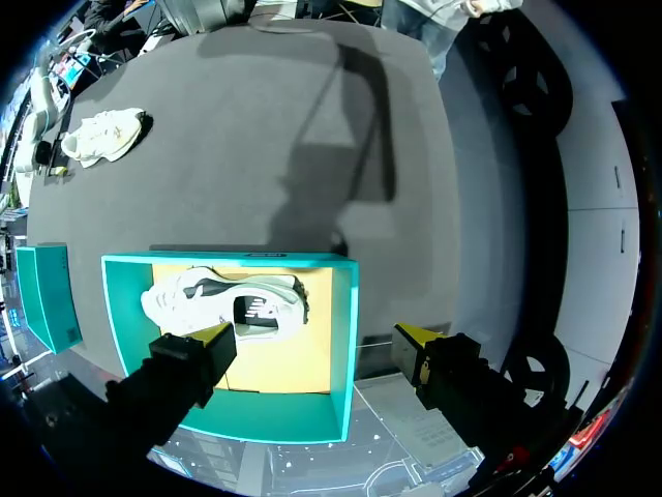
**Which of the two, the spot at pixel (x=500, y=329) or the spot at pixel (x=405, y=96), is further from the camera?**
The spot at pixel (x=500, y=329).

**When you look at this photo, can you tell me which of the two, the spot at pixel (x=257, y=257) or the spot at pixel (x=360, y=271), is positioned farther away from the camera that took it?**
The spot at pixel (x=360, y=271).

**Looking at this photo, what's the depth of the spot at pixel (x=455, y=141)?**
About 402 mm.

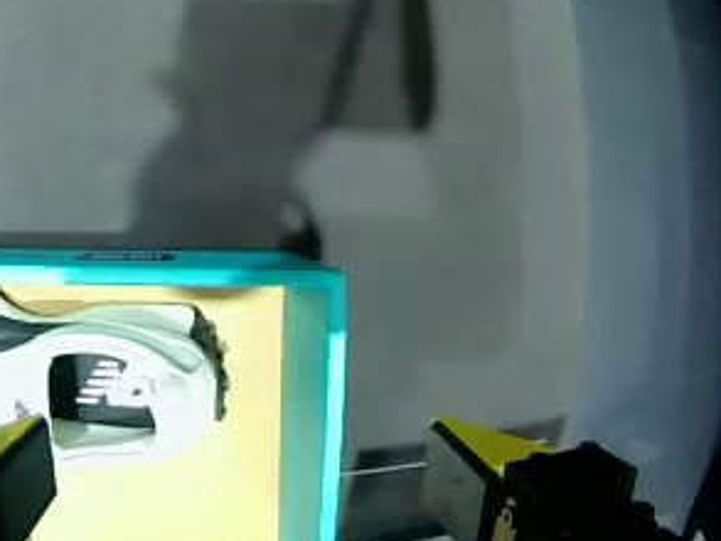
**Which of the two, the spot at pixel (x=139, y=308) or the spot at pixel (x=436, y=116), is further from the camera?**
The spot at pixel (x=436, y=116).

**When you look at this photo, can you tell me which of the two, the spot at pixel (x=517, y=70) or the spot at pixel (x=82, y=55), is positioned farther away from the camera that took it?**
The spot at pixel (x=517, y=70).

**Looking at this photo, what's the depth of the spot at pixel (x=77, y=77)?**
About 314 mm.

